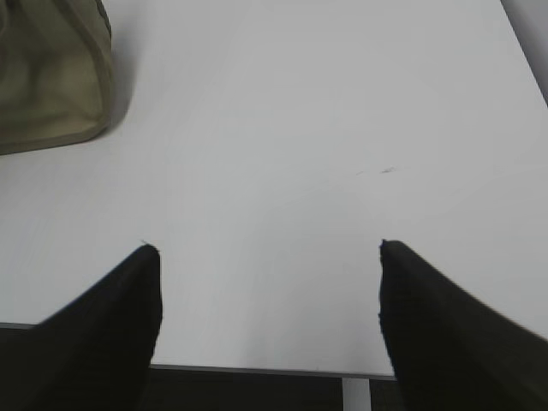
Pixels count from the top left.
point (x=9, y=112) distance to camera = 17.0 inches
sensor-to-bag distance = 16.7 inches
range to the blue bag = No blue bag visible
